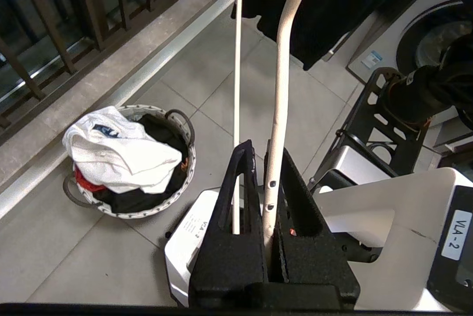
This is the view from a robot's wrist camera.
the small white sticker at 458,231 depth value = 204 millimetres
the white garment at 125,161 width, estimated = 202 millimetres
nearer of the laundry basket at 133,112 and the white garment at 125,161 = the white garment
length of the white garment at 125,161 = 304 millimetres
